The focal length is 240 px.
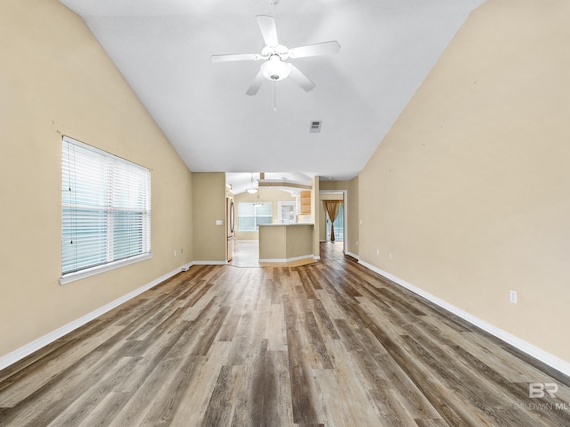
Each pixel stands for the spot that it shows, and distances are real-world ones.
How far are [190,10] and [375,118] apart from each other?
3205 mm

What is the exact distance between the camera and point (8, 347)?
1.91 metres

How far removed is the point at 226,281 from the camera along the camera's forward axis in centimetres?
457

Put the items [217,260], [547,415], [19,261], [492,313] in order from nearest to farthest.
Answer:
[547,415], [19,261], [492,313], [217,260]

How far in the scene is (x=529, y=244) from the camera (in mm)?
2246

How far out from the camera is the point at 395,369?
1959 mm

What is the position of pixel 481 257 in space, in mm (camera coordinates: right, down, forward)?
(2097, 475, 2717)

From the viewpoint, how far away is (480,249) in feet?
8.95

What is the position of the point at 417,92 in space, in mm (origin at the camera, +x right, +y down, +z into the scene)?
(1983, -1830, 3782)

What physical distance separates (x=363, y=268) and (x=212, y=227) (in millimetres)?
3758

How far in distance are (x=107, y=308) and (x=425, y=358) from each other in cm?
356

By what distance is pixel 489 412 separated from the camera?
5.08 ft

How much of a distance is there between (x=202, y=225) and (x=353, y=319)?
441 centimetres

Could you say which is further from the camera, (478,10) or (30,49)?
(478,10)

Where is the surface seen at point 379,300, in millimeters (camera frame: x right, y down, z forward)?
(1328, 1244, 3544)

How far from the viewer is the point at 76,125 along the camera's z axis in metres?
2.61

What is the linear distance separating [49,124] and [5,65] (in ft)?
1.69

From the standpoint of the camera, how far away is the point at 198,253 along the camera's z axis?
20.1ft

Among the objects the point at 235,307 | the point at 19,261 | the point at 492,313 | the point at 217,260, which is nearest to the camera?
the point at 19,261

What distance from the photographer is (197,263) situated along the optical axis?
6.10 m

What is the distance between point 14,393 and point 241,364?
154 centimetres

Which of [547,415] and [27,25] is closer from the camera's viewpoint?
[547,415]

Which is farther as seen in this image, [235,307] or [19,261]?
[235,307]
